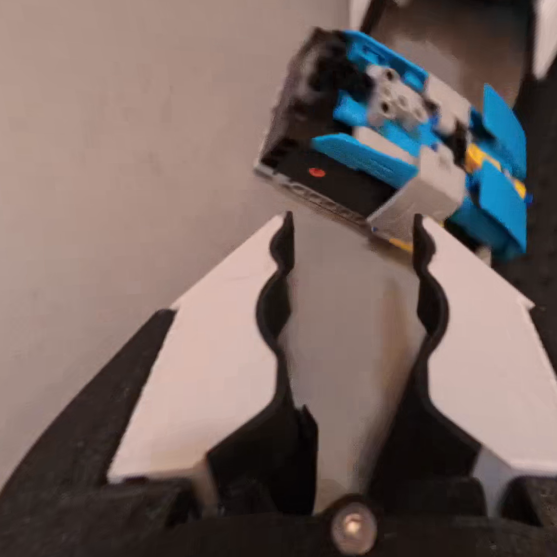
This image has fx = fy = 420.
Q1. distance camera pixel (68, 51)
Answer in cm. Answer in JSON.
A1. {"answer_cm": 15.4}

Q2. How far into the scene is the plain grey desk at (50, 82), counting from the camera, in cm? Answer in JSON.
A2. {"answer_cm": 15.0}

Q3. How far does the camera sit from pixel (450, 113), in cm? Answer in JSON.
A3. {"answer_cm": 16.2}

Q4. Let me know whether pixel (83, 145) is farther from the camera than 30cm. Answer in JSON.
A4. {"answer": false}

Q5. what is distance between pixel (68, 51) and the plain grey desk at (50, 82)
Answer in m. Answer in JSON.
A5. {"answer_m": 0.014}

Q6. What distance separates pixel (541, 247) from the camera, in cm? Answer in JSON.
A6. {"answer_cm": 22.2}

